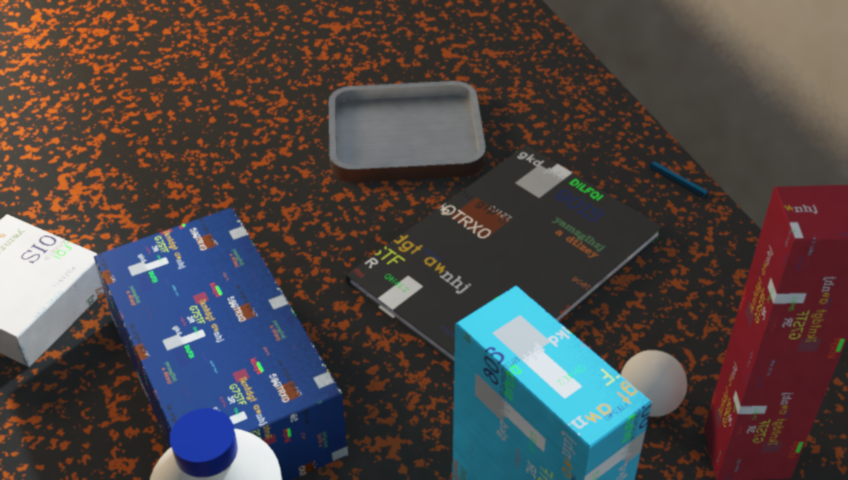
In camera coordinates, the book at pixel (504, 248) has a depth of thirty-one inches.
The tray at pixel (405, 132) sits thirty-five inches from the camera.
From the lens, the box at pixel (40, 288) is about twenty-nine inches away.
In this image, the depth of the spot at (769, 320) is roughly twenty-two inches.
The camera depth at the spot at (270, 223) is thirty-two inches.
From the viewpoint of this photo, the spot at (842, 101) is forty-one inches away.
The estimated depth of the spot at (332, 161) from the camera is thirty-three inches.
